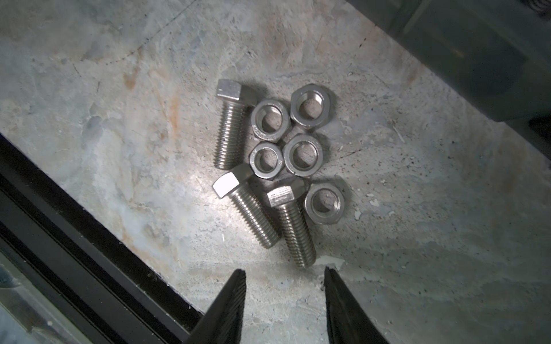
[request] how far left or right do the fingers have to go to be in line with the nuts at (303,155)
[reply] right by 1.4 centimetres
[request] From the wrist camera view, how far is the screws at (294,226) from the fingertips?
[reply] 2.8 centimetres
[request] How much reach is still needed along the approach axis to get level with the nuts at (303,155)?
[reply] 5.0 centimetres
